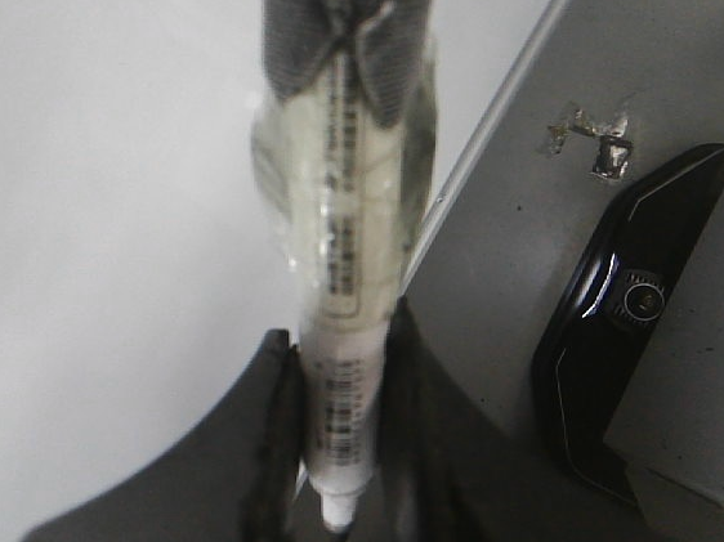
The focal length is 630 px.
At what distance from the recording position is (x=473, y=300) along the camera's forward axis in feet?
3.508

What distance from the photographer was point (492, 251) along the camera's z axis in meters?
1.065

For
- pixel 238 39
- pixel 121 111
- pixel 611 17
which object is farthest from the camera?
pixel 611 17

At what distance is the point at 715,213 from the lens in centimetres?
83.3

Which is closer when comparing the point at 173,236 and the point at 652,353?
the point at 173,236

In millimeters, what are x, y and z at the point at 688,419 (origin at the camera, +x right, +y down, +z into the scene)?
(351, 159, 705)

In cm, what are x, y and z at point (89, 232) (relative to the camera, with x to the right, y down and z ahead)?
(-10.9, -1.5, 25.1)

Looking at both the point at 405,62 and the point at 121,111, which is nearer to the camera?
the point at 405,62

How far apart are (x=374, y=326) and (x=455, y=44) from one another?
0.289 m

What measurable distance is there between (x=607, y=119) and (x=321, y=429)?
1.051m

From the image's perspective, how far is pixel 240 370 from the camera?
13.44 inches

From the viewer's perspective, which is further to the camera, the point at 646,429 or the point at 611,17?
the point at 611,17

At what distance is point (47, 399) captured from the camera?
26.8 centimetres

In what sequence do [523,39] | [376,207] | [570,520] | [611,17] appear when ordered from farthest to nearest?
1. [611,17]
2. [523,39]
3. [376,207]
4. [570,520]

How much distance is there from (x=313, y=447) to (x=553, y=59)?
41.96 inches

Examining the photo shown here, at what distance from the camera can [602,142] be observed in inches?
40.99

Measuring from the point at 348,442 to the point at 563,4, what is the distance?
372 millimetres

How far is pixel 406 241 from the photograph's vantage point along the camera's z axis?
100mm

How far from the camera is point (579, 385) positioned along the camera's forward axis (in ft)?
3.044

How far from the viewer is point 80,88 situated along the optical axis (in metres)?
0.225

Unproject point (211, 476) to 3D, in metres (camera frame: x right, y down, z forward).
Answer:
(-0.017, 0.024, 0.074)

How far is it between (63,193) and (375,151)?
19.2cm

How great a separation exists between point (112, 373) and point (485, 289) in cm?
84.3
